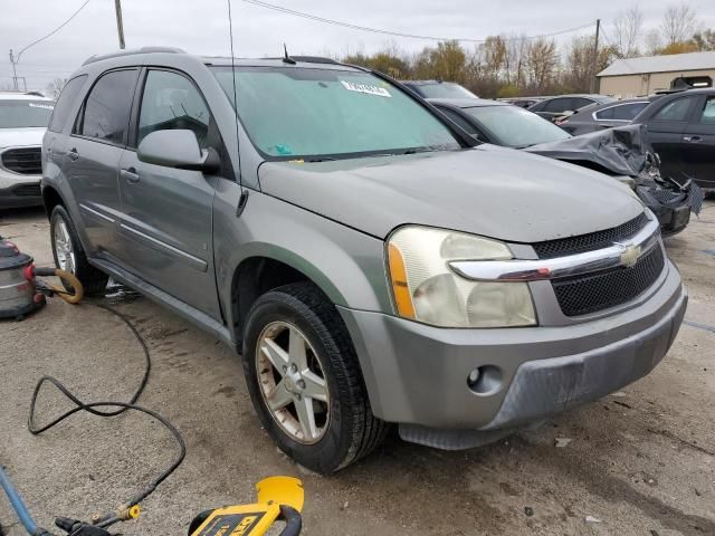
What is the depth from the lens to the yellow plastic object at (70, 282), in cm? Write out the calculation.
Edges: (69, 272), (69, 303)
Actual span across the line of sight: about 24.9 cm
Span in pixels = 303 - 272 = 31 px
Focal length: about 580 px
Depth = focal length * actual span / span in pixels = 580 * 24.9 / 31 = 465.9 cm
